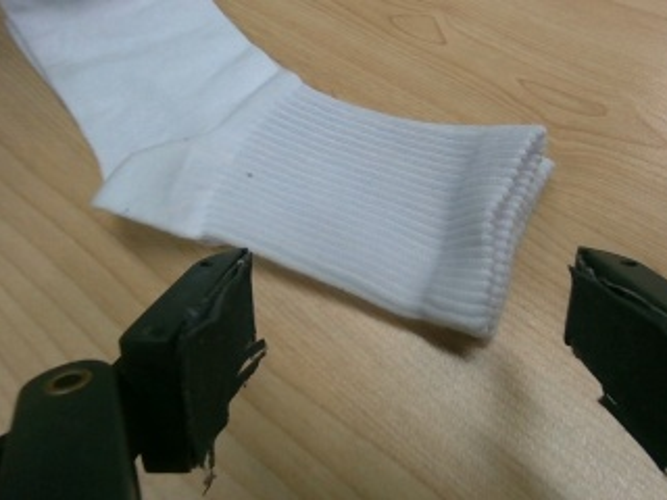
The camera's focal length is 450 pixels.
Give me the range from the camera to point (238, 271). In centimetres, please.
9.0 centimetres
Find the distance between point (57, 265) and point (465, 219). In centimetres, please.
15.0 centimetres
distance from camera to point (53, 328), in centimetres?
16.7 centimetres
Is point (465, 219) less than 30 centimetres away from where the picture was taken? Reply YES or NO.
YES
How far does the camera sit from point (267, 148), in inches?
6.6 inches
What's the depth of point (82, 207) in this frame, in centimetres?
18.8 centimetres
